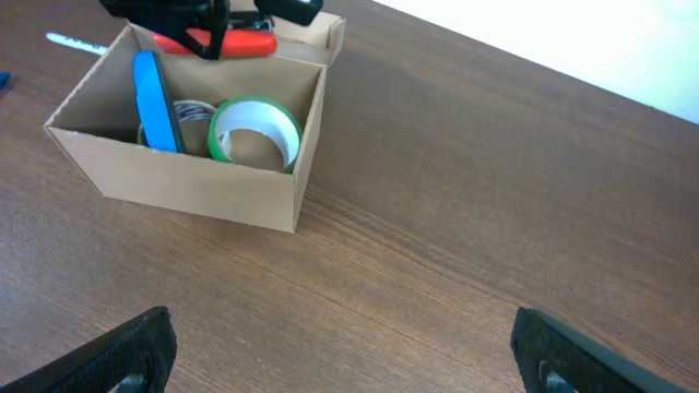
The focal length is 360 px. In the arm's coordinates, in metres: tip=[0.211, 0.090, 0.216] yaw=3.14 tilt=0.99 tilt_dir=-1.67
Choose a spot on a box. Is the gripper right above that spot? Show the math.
Box: at (178, 181)
Going straight down, the gripper lands at: (305, 385)
Error right in the picture ≈ -0.120 m
Error up in the picture ≈ 0.147 m
Picture right, in the arm's axes = (cos(yaw), sin(yaw)) = (cos(3.14), sin(3.14)) = (-1.000, 0.002)
Picture up, in the arm's axes = (-sin(yaw), cos(yaw)) = (-0.002, -1.000)
Move = error right × picture right + error up × picture up = -0.120 × (-1.000, 0.002) + 0.147 × (-0.002, -1.000) = (0.120, -0.147) m
Target = tip + move = (0.211, 0.090) + (0.120, -0.147) = (0.331, -0.057) m
Distance to move = √(0.120² + (-0.147)²) = 0.190 m
Lined up (within 0.02 m)? 0.190 ≥ 0.02, so no
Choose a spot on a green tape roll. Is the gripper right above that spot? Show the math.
Green tape roll: at (253, 114)
Going straight down, the gripper lands at: (305, 385)
Error right in the picture ≈ -0.070 m
Error up in the picture ≈ 0.238 m
Picture right, in the arm's axes = (cos(yaw), sin(yaw)) = (cos(3.14), sin(3.14)) = (-1.000, 0.002)
Picture up, in the arm's axes = (-sin(yaw), cos(yaw)) = (-0.002, -1.000)
Move = error right × picture right + error up × picture up = -0.070 × (-1.000, 0.002) + 0.238 × (-0.002, -1.000) = (0.070, -0.238) m
Target = tip + move = (0.211, 0.090) + (0.070, -0.238) = (0.281, -0.148) m
Distance to move = √(0.070² + (-0.238)²) = 0.248 m
Lined up (within 0.02 m)? 0.248 ≥ 0.02, so no
